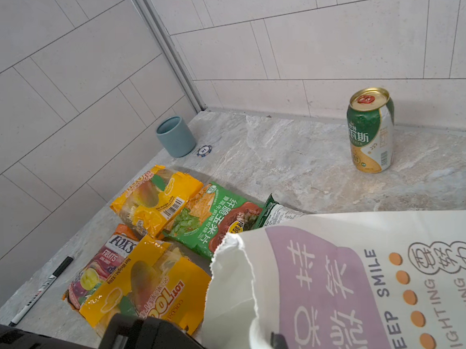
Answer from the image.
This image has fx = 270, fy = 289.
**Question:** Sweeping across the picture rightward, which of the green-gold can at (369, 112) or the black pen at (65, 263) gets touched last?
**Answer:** the green-gold can

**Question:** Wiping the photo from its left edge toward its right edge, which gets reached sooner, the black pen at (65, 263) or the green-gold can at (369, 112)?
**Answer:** the black pen

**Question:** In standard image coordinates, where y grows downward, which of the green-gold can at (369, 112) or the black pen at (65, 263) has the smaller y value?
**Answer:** the green-gold can

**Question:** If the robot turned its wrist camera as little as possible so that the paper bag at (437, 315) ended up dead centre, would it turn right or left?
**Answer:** right

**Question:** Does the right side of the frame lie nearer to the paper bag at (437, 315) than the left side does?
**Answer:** yes

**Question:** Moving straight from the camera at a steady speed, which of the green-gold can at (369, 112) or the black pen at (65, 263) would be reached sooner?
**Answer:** the green-gold can

